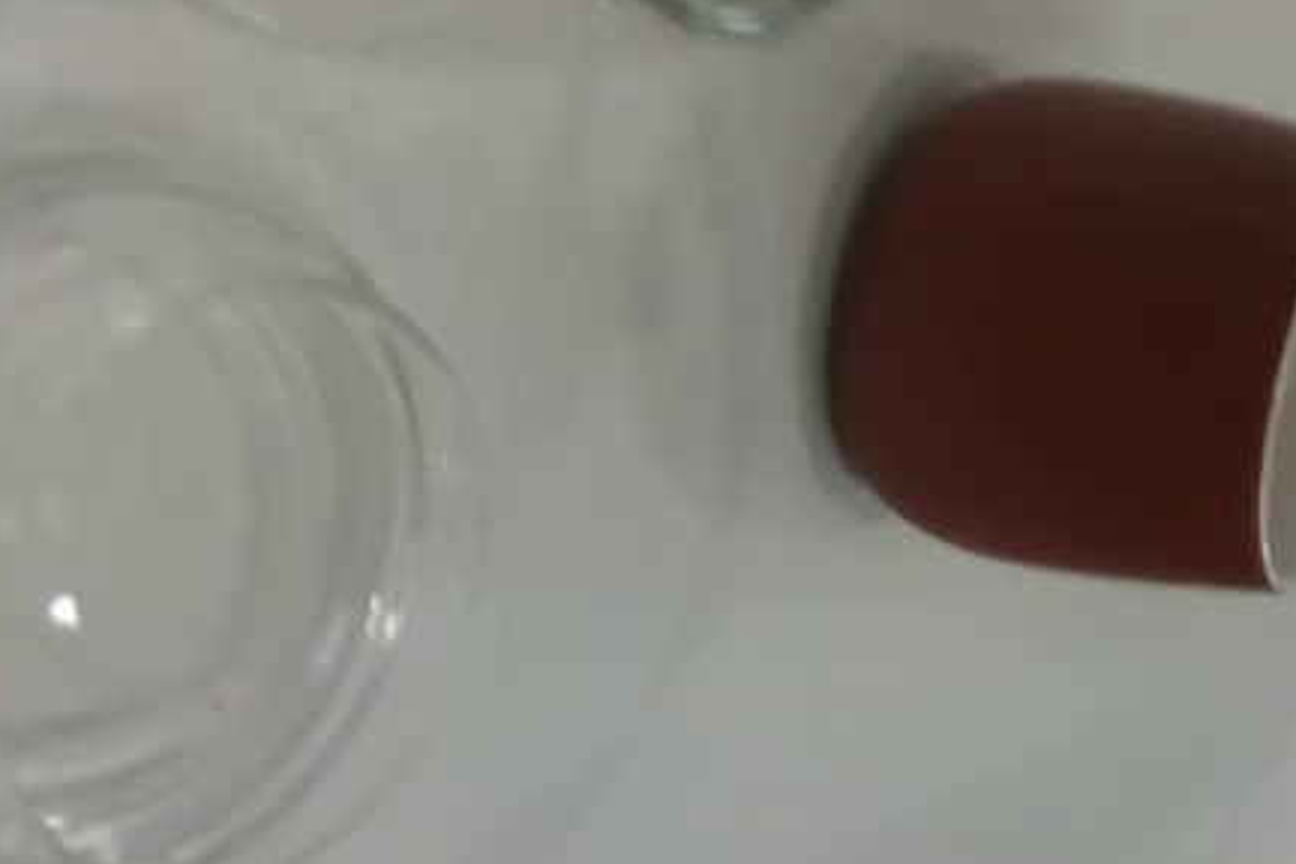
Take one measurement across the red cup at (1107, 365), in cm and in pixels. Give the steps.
Real size ~ 8.6 cm
Edge pixels: (1067, 567), (1161, 96)
Size in pixels = sqrt((1161 - 1067)**2 + (567 - 96)**2) = 480 px
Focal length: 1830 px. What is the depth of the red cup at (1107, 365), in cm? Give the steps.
Depth = focal length * real size / size in pixels = 1830 * 8.6 / 480 = 32.8 cm
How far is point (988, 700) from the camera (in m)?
0.463
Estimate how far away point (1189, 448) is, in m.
0.305
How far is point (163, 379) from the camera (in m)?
0.218
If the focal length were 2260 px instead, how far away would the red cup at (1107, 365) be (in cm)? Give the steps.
Depth = focal length * real size / size in pixels = 2260 * 8.6 / 480 = 40.5 cm
